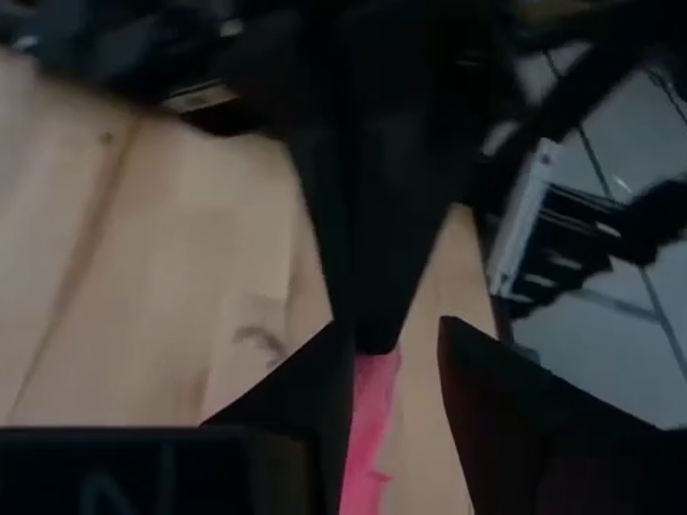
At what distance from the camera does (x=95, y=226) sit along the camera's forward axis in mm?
308

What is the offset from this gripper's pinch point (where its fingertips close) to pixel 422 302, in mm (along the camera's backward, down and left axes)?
(-289, 19, -54)

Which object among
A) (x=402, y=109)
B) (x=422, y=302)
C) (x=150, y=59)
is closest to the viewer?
(x=402, y=109)

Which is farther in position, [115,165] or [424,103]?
[115,165]

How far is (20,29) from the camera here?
35.6 centimetres

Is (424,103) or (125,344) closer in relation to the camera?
(424,103)

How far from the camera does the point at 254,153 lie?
40.9cm

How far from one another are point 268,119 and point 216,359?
211 mm

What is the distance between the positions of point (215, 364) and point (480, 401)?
0.242 metres

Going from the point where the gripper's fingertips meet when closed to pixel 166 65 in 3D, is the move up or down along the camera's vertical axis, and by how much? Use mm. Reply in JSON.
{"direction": "up", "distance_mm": 85}

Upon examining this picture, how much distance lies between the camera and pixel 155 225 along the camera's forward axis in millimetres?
328

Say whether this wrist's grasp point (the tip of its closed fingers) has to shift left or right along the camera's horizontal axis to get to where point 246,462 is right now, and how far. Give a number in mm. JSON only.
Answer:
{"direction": "left", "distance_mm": 22}

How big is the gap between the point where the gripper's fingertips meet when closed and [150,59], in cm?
12.7

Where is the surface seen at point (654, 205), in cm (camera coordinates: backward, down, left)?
(-56.0, -6.5, -38.9)

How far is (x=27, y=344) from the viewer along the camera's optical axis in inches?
10.04

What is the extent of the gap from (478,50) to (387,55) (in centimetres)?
2.4

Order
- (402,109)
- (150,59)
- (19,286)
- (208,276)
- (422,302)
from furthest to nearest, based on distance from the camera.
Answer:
(422,302) → (208,276) → (19,286) → (150,59) → (402,109)

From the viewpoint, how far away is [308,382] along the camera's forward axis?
0.070 meters

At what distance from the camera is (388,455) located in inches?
12.16

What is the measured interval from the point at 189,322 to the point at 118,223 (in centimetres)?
8.5

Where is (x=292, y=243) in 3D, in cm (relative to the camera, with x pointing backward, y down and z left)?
(-37.2, -1.1, 4.0)

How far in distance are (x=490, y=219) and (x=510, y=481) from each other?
44.2 cm

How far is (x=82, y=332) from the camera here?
27.0cm

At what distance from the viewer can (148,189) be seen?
1.119 ft

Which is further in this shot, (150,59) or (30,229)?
(30,229)

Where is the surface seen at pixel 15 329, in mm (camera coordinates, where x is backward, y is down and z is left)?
(-256, 39, 178)

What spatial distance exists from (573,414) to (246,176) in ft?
1.175
